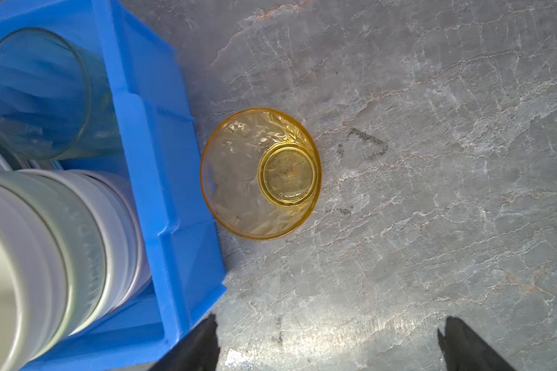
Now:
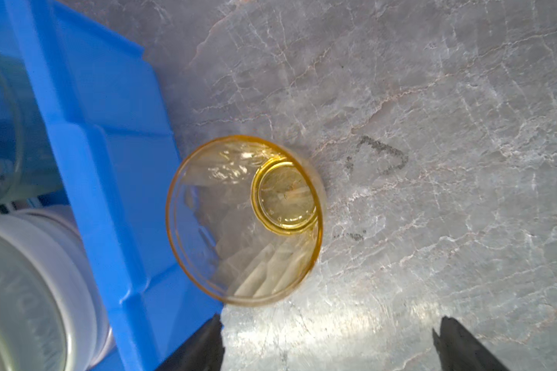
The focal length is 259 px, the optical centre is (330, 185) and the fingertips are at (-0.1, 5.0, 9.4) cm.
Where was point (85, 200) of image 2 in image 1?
[137, 153]
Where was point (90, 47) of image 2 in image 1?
[142, 43]
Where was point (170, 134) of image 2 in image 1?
[192, 120]
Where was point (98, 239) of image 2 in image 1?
[145, 184]
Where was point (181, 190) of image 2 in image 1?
[211, 155]
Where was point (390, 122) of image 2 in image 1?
[373, 117]
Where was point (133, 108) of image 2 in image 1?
[167, 95]
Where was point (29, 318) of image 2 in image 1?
[85, 242]
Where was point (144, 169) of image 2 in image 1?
[174, 143]
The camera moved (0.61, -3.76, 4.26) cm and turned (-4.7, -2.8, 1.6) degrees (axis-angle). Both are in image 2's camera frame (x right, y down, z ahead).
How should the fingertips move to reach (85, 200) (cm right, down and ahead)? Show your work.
In image 1: (137, 153)
Lens distortion: small
With the camera's turn undone = (137, 153) rotated by (4.7, 2.8, -1.6) degrees = (153, 138)
Disparity in x = 153 - 85 = 68 px
Pixels from centre = 153 - 330 = -177 px
Depth = (focal length * move right - pixels from centre * move ahead) / disparity = (259 * 0.61 - (-177) * 4.26) / 68 = (157.99 - (-754.02)) / 68 = 912.01 / 68 = 13.4 cm
Right of the camera = (x - centre x) * depth / focal length = (85 - 330) * 13.4 / 259 = -12.7 cm
Down from the camera = (y - centre y) * depth / focal length = (200 - 185) * 13.4 / 259 = 0.8 cm
Offset = (right, down, depth) - fingertips = (-12.7, 0.8, 13.4) - (-0.1, 5.0, 9.4) = (-12.6, -4.2, 4.0) cm
Between the fingers? no
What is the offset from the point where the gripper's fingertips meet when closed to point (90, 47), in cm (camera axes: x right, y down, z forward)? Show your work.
In image 1: (142, 43)
Lens distortion: small
With the camera's turn undone = (142, 43) rotated by (4.7, 2.8, -1.6) degrees = (148, 25)
Disparity in x = 148 - 90 = 58 px
Pixels from centre = 148 - 330 = -182 px
Depth = (focal length * move right - pixels from centre * move ahead) / disparity = (259 * 0.61 - (-182) * 4.26) / 58 = (157.99 - (-775.32)) / 58 = 933.31 / 58 = 16.1 cm
Right of the camera: about -15.0 cm
Down from the camera: about -8.1 cm
Offset = (right, down, depth) - fingertips = (-15.0, -8.1, 16.1) - (-0.1, 5.0, 9.4) = (-14.9, -13.1, 6.7) cm
Between the fingers? no
